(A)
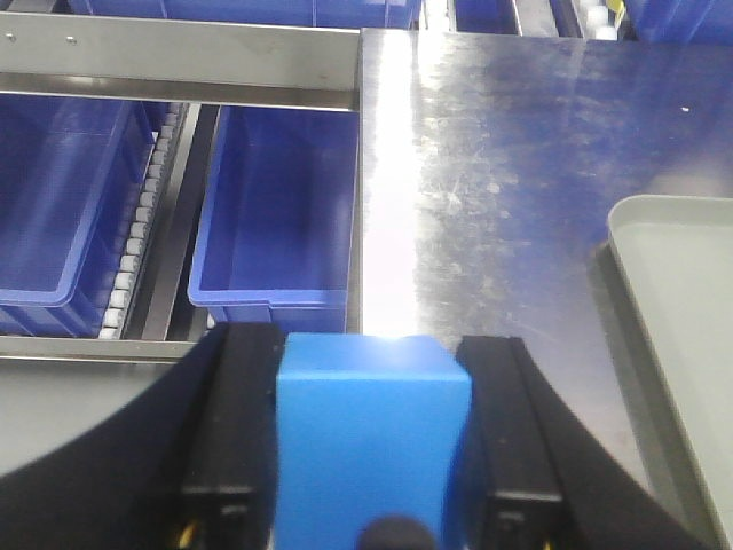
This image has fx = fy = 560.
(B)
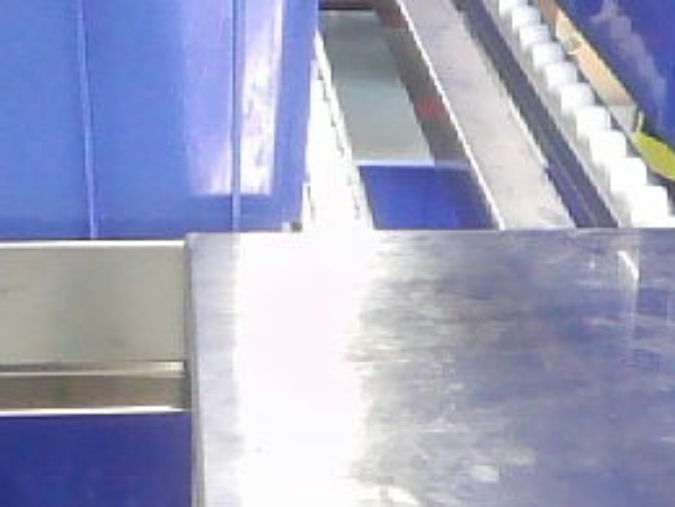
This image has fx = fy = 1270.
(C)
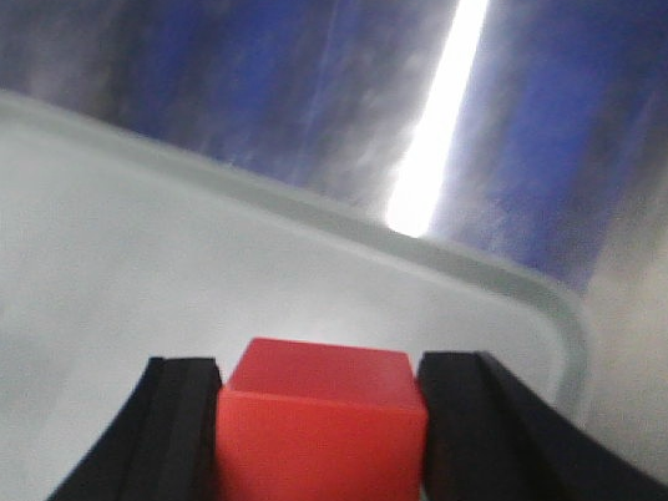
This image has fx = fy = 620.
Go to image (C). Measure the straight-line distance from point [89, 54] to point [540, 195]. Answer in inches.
10.1 inches
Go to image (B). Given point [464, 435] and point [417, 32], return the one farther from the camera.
Point [417, 32]
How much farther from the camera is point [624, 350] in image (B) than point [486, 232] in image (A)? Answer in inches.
4.9 inches
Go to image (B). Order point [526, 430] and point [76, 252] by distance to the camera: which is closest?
Point [526, 430]
